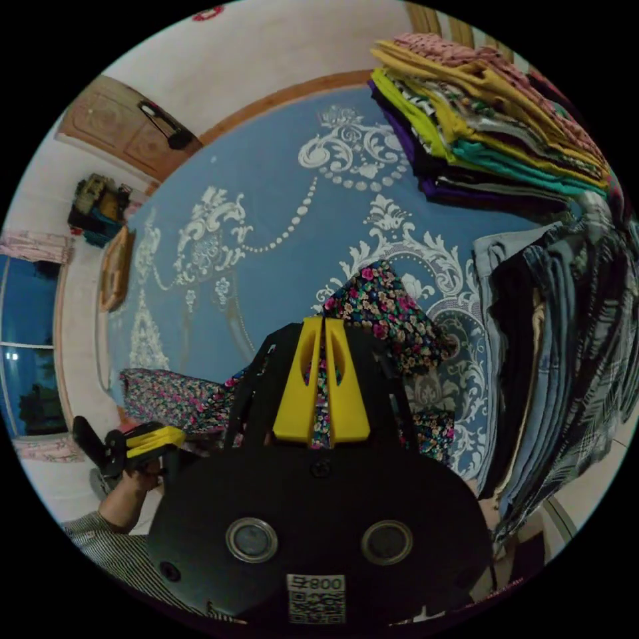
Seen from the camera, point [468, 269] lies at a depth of 33 cm.
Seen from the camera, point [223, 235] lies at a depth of 54 cm.
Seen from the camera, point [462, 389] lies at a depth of 32 cm.
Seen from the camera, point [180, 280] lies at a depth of 61 cm.
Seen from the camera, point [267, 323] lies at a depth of 47 cm.
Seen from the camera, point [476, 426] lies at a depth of 30 cm.
